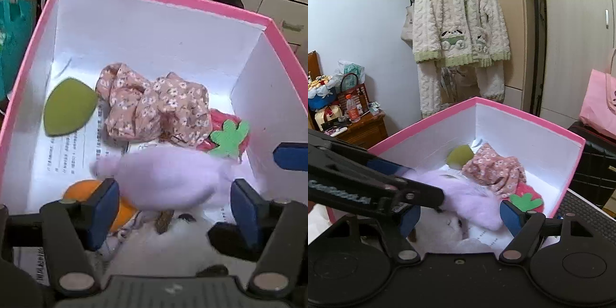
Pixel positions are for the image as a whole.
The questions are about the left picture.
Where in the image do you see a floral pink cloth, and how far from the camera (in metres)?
[154, 107], 0.232 metres

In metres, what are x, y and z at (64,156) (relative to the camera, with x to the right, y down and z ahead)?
(-0.075, 0.003, 0.270)

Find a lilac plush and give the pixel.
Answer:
[167, 176]

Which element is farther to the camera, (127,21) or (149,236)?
(127,21)

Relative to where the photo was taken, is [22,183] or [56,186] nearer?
[22,183]

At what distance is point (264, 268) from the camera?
66 millimetres

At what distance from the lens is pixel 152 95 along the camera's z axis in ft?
0.761

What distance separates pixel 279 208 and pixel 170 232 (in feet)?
0.281

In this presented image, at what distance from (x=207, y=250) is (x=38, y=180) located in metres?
0.145

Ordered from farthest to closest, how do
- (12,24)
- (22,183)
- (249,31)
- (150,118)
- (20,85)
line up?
1. (12,24)
2. (249,31)
3. (150,118)
4. (22,183)
5. (20,85)

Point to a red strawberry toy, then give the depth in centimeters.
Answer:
[229,136], 28.3 centimeters

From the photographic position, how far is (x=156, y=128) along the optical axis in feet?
0.798

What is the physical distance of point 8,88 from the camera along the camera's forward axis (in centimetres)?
85.3

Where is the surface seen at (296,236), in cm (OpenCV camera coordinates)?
(3.7, 2.2, 8.0)

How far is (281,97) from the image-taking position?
0.875ft

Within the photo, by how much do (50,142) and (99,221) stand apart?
0.174 meters

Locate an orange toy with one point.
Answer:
(83, 189)

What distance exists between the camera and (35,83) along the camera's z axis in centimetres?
22.1

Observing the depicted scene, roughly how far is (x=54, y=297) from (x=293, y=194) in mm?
223

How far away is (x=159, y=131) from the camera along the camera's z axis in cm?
24.6

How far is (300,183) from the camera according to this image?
23.6cm

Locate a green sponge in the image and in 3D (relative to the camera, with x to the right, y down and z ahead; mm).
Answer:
(70, 109), at (-69, -36, 265)
